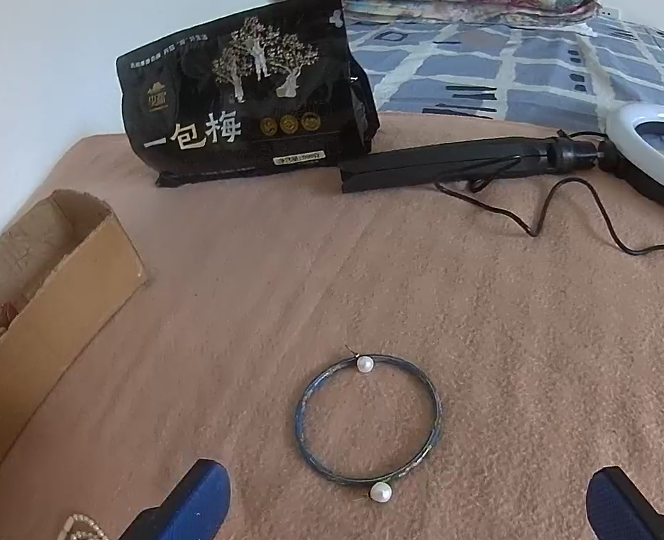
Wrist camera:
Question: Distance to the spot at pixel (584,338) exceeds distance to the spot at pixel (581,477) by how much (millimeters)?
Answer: approx. 53mm

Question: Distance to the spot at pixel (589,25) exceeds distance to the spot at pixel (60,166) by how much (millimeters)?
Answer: approx. 258mm

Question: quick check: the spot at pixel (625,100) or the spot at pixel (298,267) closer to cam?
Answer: the spot at pixel (298,267)

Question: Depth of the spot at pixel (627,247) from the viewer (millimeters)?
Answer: approx. 241mm

